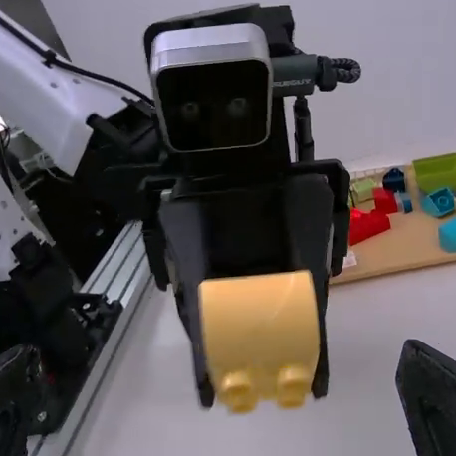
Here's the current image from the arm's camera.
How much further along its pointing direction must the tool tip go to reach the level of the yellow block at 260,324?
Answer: 1.9 cm
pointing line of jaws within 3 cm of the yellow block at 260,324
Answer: Yep
